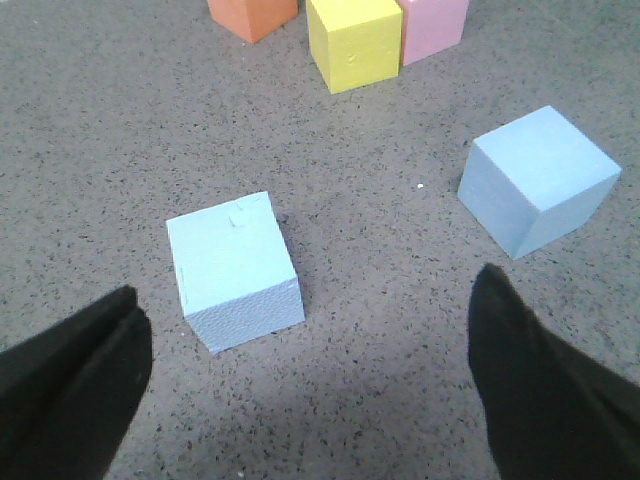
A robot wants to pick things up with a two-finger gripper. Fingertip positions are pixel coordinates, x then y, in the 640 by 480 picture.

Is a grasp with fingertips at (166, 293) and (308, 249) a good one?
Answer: Yes

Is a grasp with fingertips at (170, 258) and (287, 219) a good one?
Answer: Yes

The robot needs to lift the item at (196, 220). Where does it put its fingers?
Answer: [[171, 296], [305, 252]]

